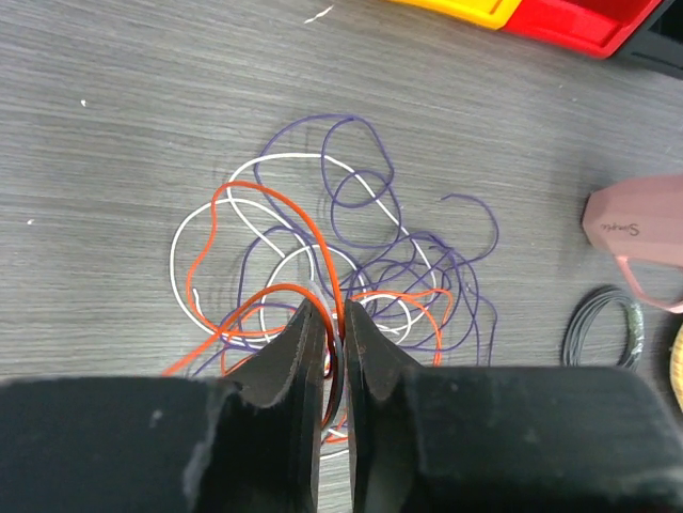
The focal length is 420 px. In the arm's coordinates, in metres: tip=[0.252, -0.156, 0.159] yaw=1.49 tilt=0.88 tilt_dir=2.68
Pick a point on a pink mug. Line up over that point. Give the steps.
Pink mug: pixel (634, 216)
Where the gripper would land: (246, 271)
Error right in the picture: about 0.314 m
Error up in the picture: about 0.038 m
Picture right, in the arm's axes = (cos(yaw), sin(yaw)) = (cos(1.49), sin(1.49)) = (0.081, 0.997)
Picture up, in the arm's axes = (-sin(yaw), cos(yaw)) = (-0.997, 0.081)
Move = error right * picture right + error up * picture up = 0.314 * (0.081, 0.997) + 0.038 * (-0.997, 0.081) = (-0.012, 0.316) m
Target = tip + move = (0.252, -0.156) + (-0.012, 0.316) = (0.240, 0.160) m
Distance to move = sqrt((-0.012)^2 + 0.316^2) = 0.316 m
Lined up to begin with (within 0.02 m)? 0.316 >= 0.02, so no
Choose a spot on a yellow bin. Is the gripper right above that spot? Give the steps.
Yellow bin: pixel (487, 15)
Where the gripper would land: (246, 271)
Error right in the picture: about 0.166 m
Error up in the picture: about 0.182 m
Picture right, in the arm's axes = (cos(yaw), sin(yaw)) = (cos(1.49), sin(1.49)) = (0.081, 0.997)
Picture up, in the arm's axes = (-sin(yaw), cos(yaw)) = (-0.997, 0.081)
Move = error right * picture right + error up * picture up = 0.166 * (0.081, 0.997) + 0.182 * (-0.997, 0.081) = (-0.168, 0.180) m
Target = tip + move = (0.252, -0.156) + (-0.168, 0.180) = (0.084, 0.024) m
Distance to move = sqrt((-0.168)^2 + 0.180^2) = 0.246 m
Lined up (within 0.02 m)? 0.246 >= 0.02, so no
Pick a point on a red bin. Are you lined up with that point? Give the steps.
Red bin: pixel (591, 27)
Where the gripper would land: (246, 271)
Error right in the picture: about 0.266 m
Error up in the picture: about 0.188 m
Picture right, in the arm's axes = (cos(yaw), sin(yaw)) = (cos(1.49), sin(1.49)) = (0.081, 0.997)
Picture up, in the arm's axes = (-sin(yaw), cos(yaw)) = (-0.997, 0.081)
Move = error right * picture right + error up * picture up = 0.266 * (0.081, 0.997) + 0.188 * (-0.997, 0.081) = (-0.166, 0.280) m
Target = tip + move = (0.252, -0.156) + (-0.166, 0.280) = (0.086, 0.124) m
Distance to move = sqrt((-0.166)^2 + 0.280^2) = 0.326 m
Lined up (within 0.02 m)? 0.326 >= 0.02, so no
